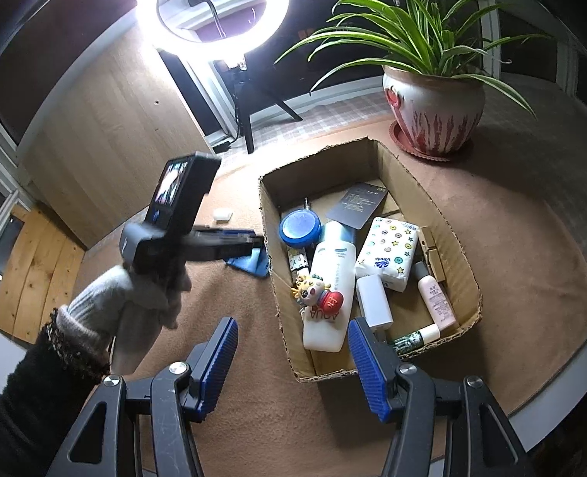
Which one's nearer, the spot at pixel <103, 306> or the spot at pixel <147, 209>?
The spot at pixel <103, 306>.

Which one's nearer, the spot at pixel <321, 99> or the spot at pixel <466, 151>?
The spot at pixel <466, 151>.

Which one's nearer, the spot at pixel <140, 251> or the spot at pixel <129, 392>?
The spot at pixel <129, 392>.

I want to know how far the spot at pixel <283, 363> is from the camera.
22.6 centimetres.

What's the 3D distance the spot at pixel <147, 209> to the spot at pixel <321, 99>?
52.3 centimetres.

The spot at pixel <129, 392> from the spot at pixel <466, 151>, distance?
47.5 centimetres.

